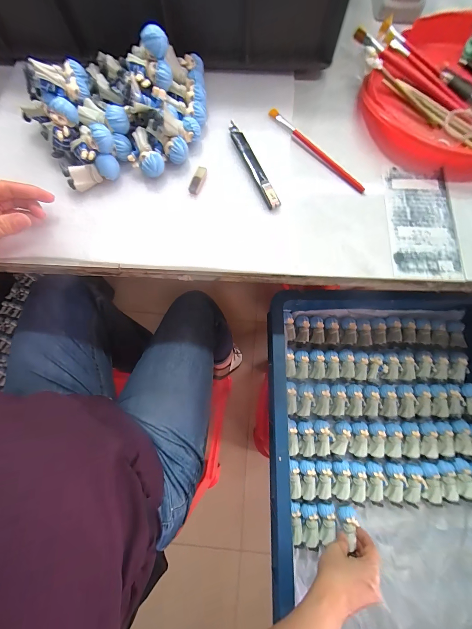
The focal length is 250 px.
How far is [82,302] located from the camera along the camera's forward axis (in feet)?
1.635

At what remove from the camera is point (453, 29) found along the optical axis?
37.3cm

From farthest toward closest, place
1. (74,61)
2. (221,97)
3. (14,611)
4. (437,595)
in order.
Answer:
(437,595)
(221,97)
(74,61)
(14,611)

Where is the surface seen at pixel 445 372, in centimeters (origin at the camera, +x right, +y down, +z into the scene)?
(39.0, 10.9, 47.0)

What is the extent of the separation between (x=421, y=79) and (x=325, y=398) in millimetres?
506

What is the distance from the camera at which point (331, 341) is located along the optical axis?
0.481 metres

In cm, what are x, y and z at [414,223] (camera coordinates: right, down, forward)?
(21.7, -11.0, 30.9)

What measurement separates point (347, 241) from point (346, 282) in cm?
4.9

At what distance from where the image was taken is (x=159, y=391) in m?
0.424

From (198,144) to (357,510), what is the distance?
61.9cm

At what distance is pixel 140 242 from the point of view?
0.295 m

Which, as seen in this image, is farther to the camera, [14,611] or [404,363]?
[404,363]

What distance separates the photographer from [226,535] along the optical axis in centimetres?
90.2

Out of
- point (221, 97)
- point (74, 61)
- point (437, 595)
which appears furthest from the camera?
point (437, 595)

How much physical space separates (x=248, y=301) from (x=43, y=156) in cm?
79.9

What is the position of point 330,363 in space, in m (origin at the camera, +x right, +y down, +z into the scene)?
(0.179, 0.093, 0.478)

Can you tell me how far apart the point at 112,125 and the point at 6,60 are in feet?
0.853

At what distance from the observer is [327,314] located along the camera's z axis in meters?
0.498

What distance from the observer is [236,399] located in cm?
100.6

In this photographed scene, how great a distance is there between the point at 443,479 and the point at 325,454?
0.678 ft

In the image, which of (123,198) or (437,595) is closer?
(123,198)

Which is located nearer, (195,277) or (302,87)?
(195,277)

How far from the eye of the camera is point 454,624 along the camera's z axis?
398 mm
